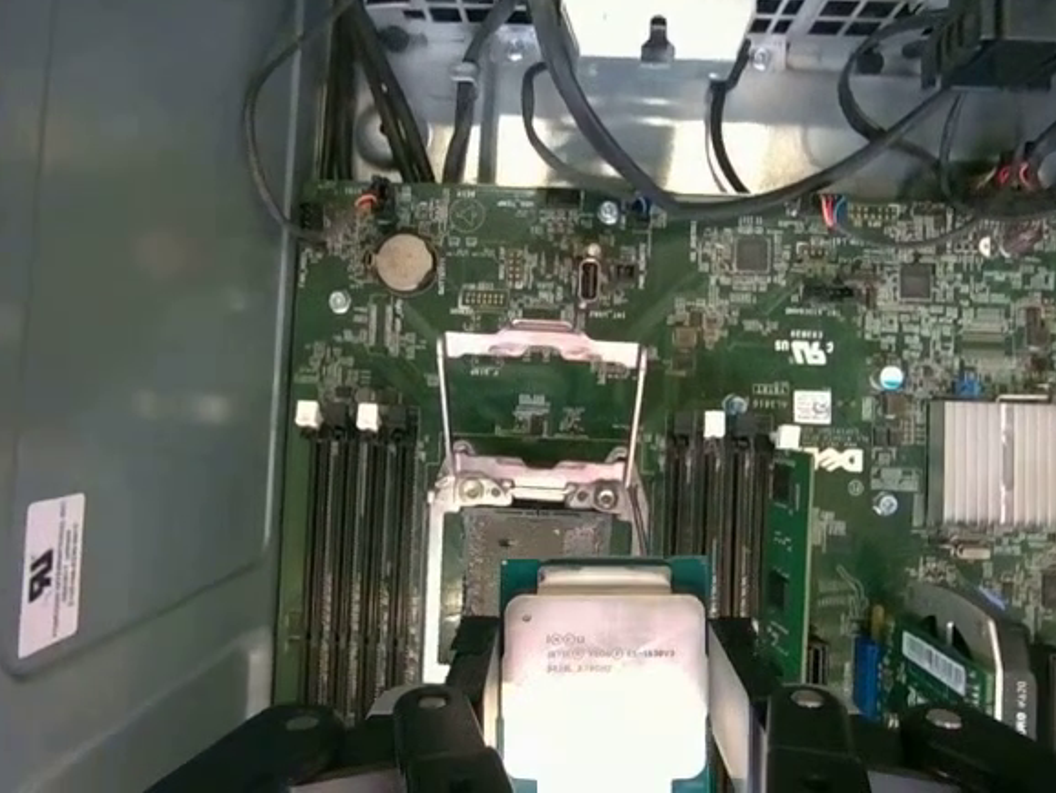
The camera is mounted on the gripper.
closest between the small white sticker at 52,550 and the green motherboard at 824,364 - The small white sticker.
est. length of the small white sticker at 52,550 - 1 inch.
